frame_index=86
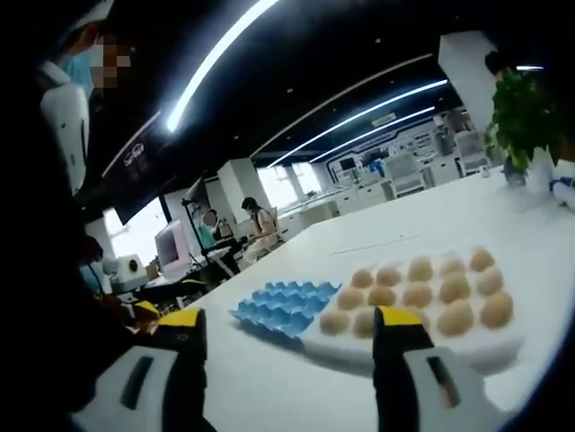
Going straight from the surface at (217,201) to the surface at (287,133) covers 2.66m.
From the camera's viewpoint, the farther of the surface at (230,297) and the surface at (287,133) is the surface at (287,133).
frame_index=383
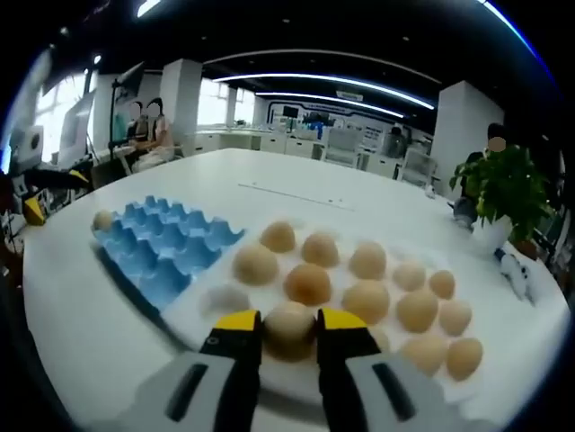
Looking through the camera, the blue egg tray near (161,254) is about 0.16m away.
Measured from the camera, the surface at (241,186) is 0.47m away.
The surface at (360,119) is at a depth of 5.54m.
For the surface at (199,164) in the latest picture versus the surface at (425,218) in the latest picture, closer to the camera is the surface at (425,218) in the latest picture.
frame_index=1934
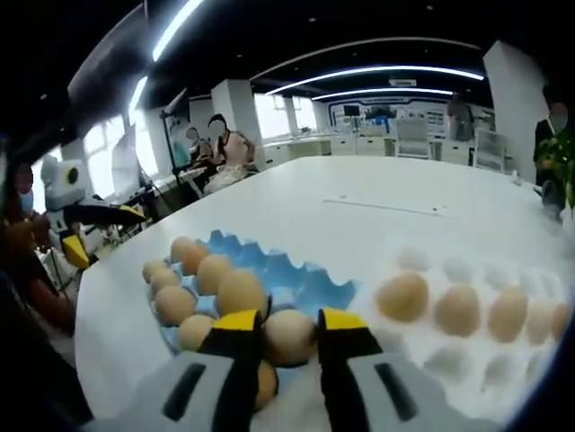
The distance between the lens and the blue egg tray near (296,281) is 0.18m.
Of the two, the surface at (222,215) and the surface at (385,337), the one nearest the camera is the surface at (385,337).
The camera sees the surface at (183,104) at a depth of 1.23m.
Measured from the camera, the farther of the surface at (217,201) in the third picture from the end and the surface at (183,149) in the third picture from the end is the surface at (217,201) in the third picture from the end.
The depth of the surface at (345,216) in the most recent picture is 0.32m.
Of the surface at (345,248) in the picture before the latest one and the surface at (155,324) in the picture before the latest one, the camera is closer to the surface at (155,324) in the picture before the latest one.
